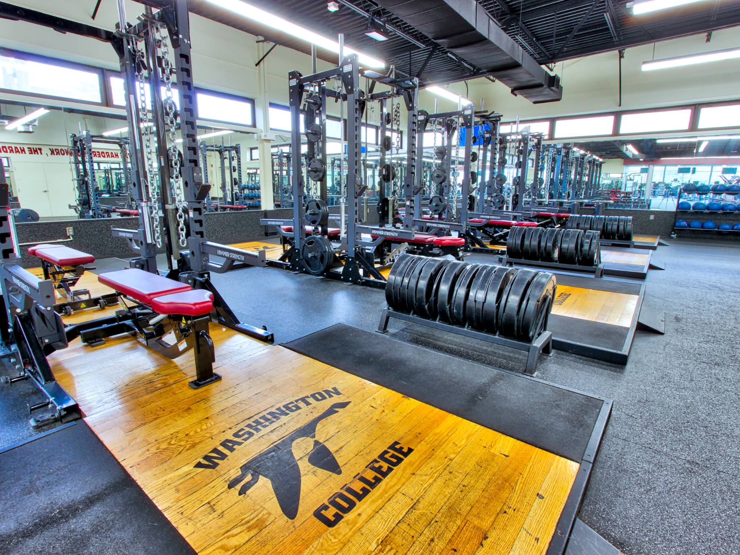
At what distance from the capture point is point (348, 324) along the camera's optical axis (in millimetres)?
3101

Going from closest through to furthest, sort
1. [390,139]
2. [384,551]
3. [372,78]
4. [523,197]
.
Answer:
[384,551], [372,78], [390,139], [523,197]

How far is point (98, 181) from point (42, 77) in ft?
21.5

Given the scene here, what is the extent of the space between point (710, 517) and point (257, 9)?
536 centimetres

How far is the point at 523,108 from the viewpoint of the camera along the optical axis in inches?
430

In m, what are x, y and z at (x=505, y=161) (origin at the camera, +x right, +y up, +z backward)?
(2.91, 2.51, -8.29)

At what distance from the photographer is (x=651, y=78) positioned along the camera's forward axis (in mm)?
9148

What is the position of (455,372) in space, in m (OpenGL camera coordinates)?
(0.50, -0.56, -2.26)

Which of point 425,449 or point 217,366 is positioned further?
point 217,366

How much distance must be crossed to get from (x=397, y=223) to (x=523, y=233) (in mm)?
2715

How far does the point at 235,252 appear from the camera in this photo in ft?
8.66

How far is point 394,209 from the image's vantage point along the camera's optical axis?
22.2ft

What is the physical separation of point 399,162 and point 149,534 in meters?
10.6

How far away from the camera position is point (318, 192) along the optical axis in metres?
5.89

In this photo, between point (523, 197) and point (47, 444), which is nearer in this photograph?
point (47, 444)

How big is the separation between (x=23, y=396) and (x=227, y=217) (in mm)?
5636

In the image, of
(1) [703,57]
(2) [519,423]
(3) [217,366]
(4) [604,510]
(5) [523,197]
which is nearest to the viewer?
(4) [604,510]

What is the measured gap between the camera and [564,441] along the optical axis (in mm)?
1639

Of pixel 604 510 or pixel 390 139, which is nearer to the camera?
pixel 604 510

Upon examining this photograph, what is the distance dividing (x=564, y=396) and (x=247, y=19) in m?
7.72

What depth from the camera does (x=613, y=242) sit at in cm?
682

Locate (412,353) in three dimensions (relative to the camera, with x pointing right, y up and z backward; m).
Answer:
(0.27, -0.50, -2.51)

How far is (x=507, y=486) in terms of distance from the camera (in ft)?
4.58
